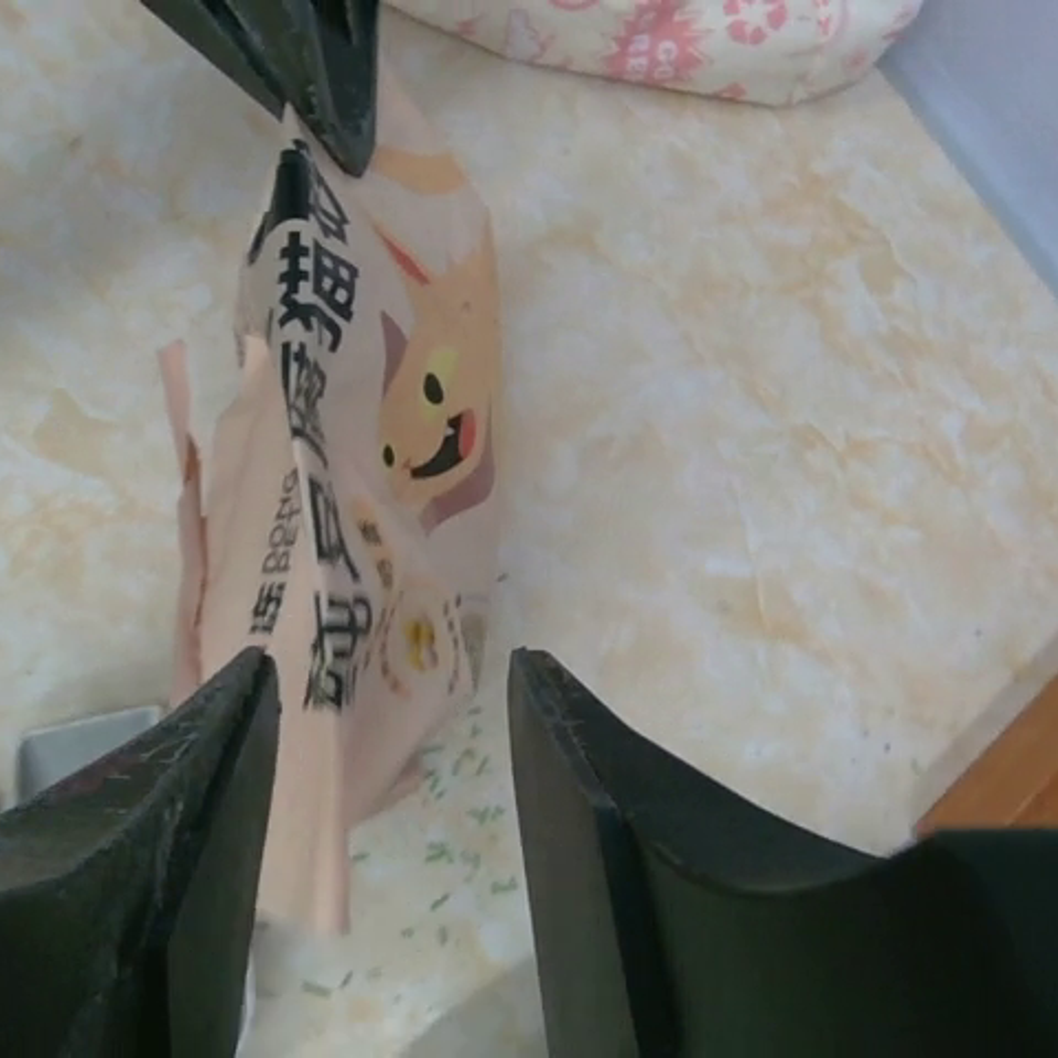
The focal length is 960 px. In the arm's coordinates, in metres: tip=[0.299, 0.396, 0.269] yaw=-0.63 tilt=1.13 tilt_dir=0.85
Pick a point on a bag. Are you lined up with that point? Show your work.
Bag: at (336, 508)
Going straight down, the gripper lands at: (333, 710)
Offset right in the image: about -0.001 m
Offset up in the image: about 0.052 m
Image right, in the arm's axes = (cos(yaw), sin(yaw)) = (cos(-0.63), sin(-0.63)) = (0.808, -0.589)
Image up, in the arm's axes = (-sin(yaw), cos(yaw)) = (0.589, 0.808)
Move = offset right * image right + offset up * image up = -0.001 * (0.808, -0.589) + 0.052 * (0.589, 0.808) = (0.030, 0.043) m
New position = tip + move = (0.299, 0.396) + (0.030, 0.043) = (0.329, 0.439) m
Distance to move = sqrt(0.030^2 + 0.043^2) = 0.052 m
Lined up (within 0.02 m)? 0.052 >= 0.02, so no
